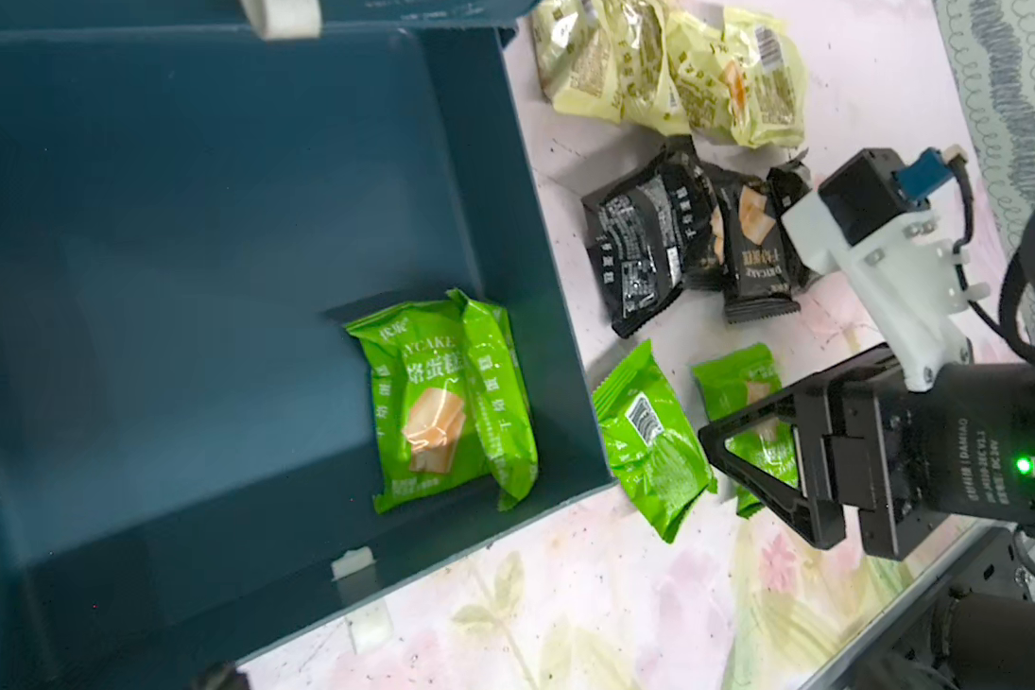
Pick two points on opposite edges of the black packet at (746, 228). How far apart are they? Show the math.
Physical span ≈ 8.1 cm
Opposite edges: (736, 172), (763, 318)
Span in pixels = √((763 - 736)² + (318 - 172)²) = 148 px
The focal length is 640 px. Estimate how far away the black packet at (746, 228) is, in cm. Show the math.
Depth = focal length × physical span / span in pixels = 640 × 8.1 / 148 = 35.0 cm
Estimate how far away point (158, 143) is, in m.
0.230
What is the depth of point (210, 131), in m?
0.239
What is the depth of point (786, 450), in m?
0.309
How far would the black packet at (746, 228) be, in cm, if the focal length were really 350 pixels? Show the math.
Depth = focal length × physical span / span in pixels = 350 × 8.1 / 148 = 19.2 cm
